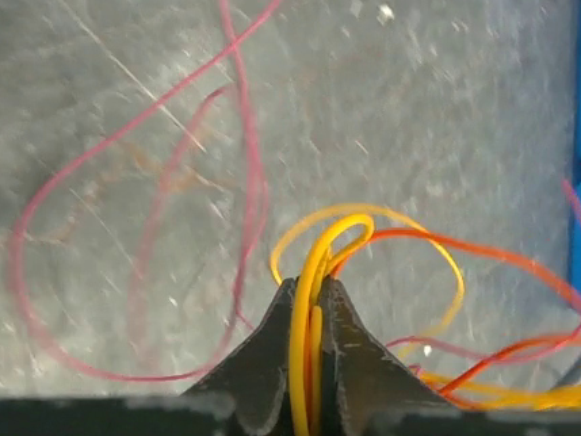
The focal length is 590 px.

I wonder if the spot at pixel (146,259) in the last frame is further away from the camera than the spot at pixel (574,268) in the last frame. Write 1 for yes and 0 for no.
0
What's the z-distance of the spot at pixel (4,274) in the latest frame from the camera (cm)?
17.6
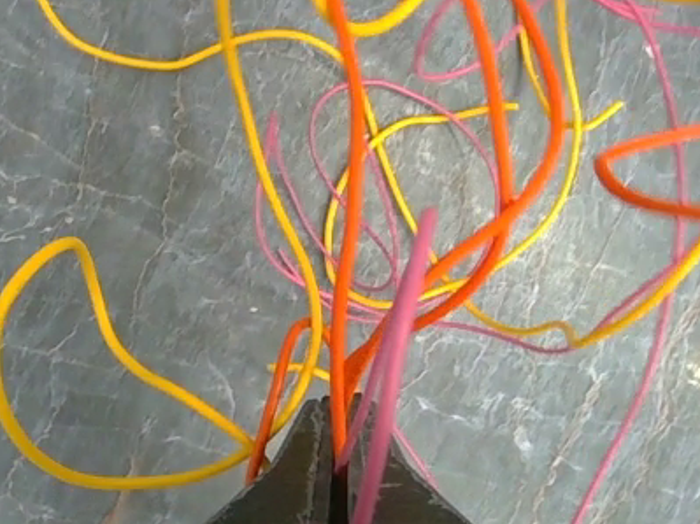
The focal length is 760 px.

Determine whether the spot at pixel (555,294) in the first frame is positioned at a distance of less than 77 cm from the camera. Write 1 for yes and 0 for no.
1
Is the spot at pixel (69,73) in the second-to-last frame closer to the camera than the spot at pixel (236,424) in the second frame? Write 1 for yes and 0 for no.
1
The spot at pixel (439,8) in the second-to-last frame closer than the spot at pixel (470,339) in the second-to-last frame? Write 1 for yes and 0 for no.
1
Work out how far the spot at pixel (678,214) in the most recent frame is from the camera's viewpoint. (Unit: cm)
23.9
